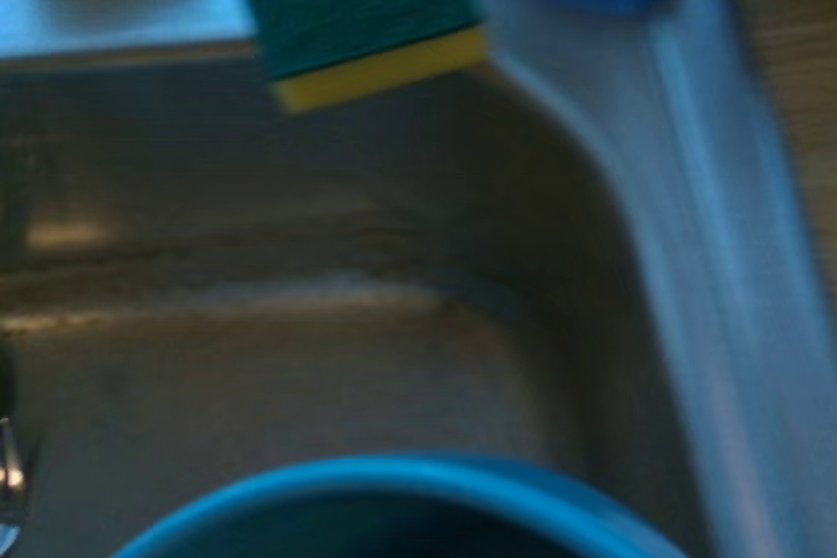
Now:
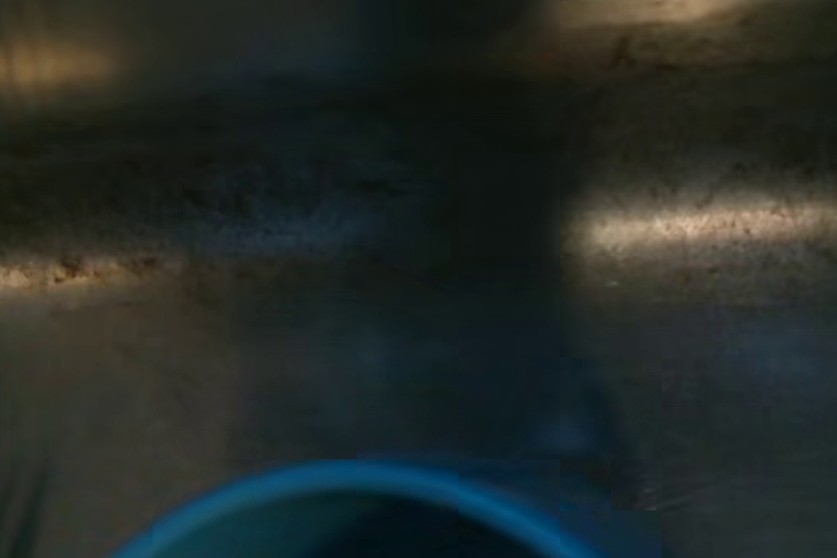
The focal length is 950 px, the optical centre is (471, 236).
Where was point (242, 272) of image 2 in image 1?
[113, 332]
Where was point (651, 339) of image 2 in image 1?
[296, 361]
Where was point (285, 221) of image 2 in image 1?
[134, 308]
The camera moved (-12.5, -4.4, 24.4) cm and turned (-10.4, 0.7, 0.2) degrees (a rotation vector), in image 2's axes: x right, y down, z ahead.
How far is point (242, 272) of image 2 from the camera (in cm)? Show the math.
Match in image 1: (113, 332)
Lens distortion: small
With the camera's turn undone = (113, 332) rotated by (10.4, -0.7, -0.2) degrees = (100, 160)
Parallax in x = 100 − 242 = -142 px
Pixels from centre = 100 − 471 = -371 px
Depth = (focal length × move right − pixels from centre × move ahead) / parallax = (950 × (-12.5) − (-371) × 24.4) / (-142) = (-11875 − (-9052.4)) / (-142) = -2822.6 / (-142) = 19.9 cm
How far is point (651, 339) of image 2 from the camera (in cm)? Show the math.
Match in image 1: (296, 361)
Lens distortion: small
With the camera's turn undone = (296, 361) rotated by (10.4, -0.7, -0.2) degrees = (285, 189)
Parallax in x = 285 − 651 = -366 px
Pixels from centre = 285 − 471 = -186 px
Depth = (focal length × move right − pixels from centre × move ahead) / parallax = (950 × (-12.5) − (-186) × 24.4) / (-366) = (-11875 − (-4538.4)) / (-366) = -7336.6 / (-366) = 20.0 cm
